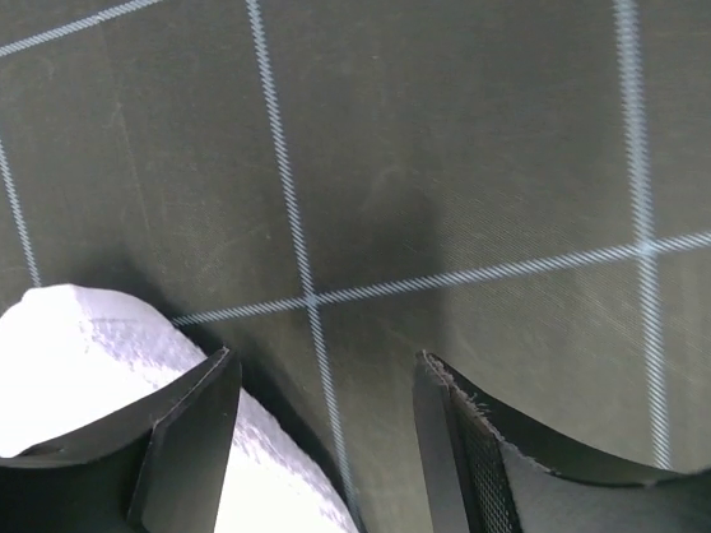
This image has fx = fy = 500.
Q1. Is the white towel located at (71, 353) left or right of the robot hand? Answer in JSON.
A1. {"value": "left"}

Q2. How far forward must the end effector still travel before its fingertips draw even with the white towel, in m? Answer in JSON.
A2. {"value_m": 0.008}

